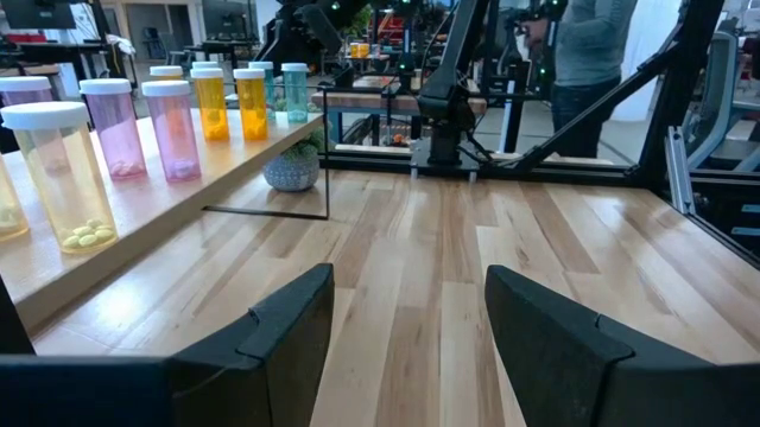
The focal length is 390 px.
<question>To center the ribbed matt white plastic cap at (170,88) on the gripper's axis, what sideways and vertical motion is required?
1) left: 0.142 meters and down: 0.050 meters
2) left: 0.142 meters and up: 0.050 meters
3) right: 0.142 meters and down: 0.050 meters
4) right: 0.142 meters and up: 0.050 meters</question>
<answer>2)</answer>
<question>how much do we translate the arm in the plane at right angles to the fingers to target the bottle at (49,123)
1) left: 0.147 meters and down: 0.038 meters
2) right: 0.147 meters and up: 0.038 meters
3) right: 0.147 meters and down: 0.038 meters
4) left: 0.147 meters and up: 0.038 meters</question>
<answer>4)</answer>
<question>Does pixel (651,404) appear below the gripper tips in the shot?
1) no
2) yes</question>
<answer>2)</answer>
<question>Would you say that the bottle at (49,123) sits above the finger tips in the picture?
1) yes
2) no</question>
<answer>1)</answer>
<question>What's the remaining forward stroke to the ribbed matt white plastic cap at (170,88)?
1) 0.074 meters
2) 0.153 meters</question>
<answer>2)</answer>
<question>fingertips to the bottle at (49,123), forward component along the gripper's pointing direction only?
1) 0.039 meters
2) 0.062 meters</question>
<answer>2)</answer>
